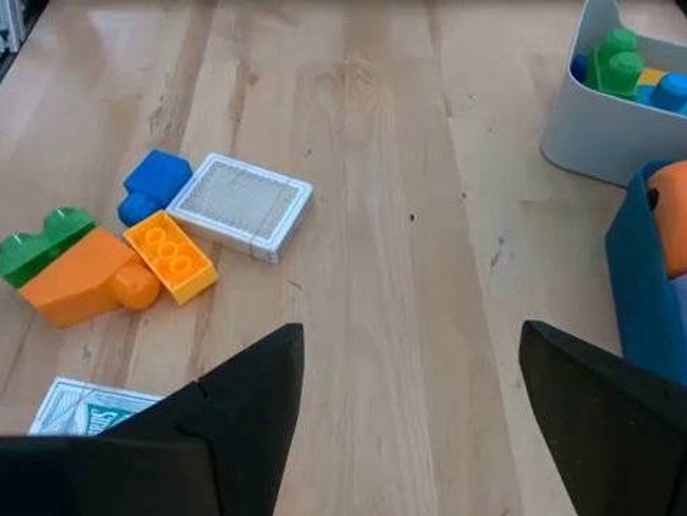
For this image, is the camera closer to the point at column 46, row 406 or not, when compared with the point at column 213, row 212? yes
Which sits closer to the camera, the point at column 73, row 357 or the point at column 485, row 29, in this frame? the point at column 73, row 357
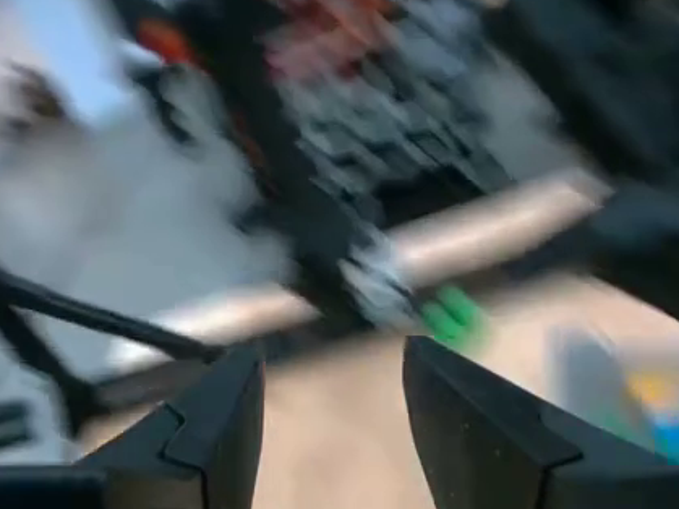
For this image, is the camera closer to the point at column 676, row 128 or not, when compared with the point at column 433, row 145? yes
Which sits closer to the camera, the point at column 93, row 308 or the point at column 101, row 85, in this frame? the point at column 93, row 308
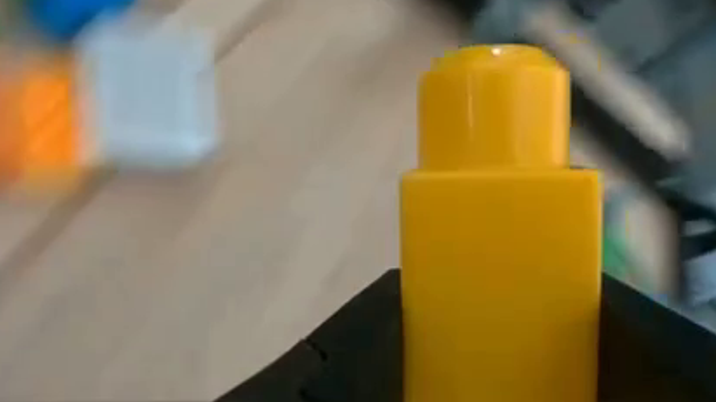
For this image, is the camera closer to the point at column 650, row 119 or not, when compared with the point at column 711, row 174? yes
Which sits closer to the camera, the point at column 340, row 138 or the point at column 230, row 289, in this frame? the point at column 230, row 289
